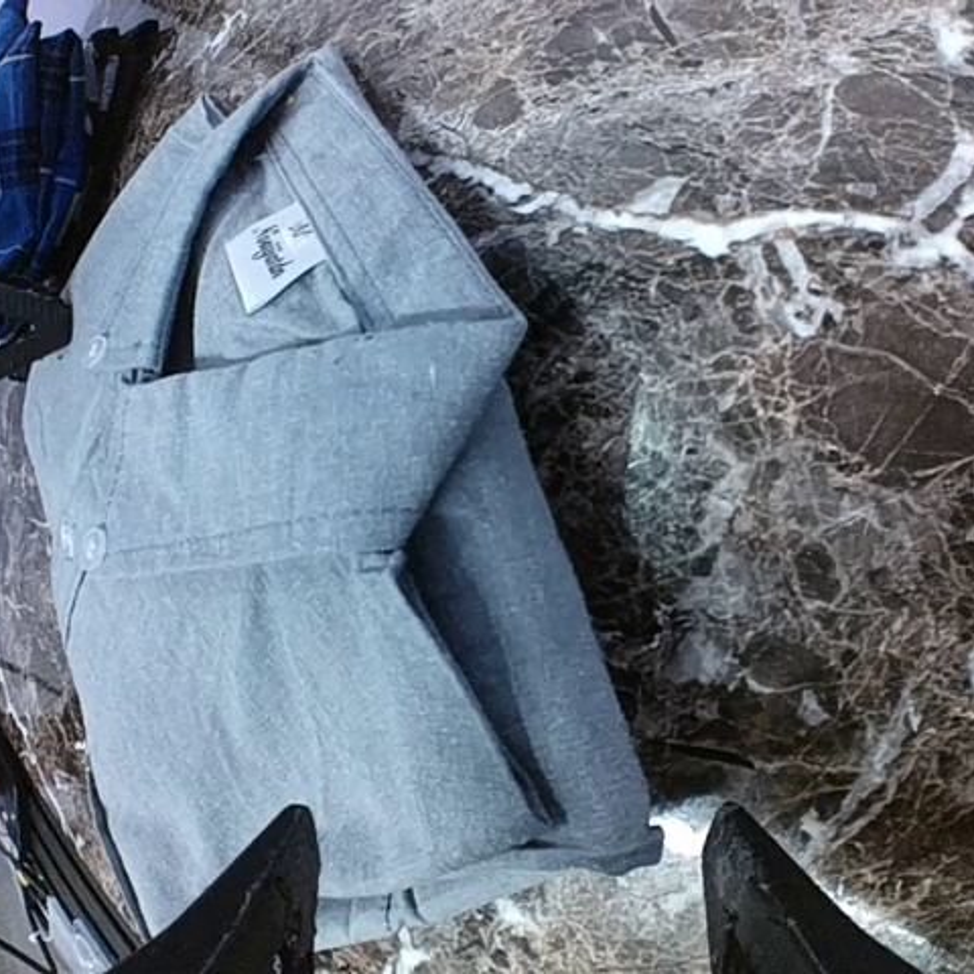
sideways offset of the grey cloth located at (321, 609) from fingertips: 4 cm to the left
L/R of the plaid cloth located at (7, 207) w.r.t. gripper: left
estimated depth of the plaid cloth located at (7, 207): 33 cm
Up or down in image to aim the fingers at the plaid cloth located at (7, 207): up
the grey cloth located at (321, 609) along-axis offset from the jaw tips: 5 cm
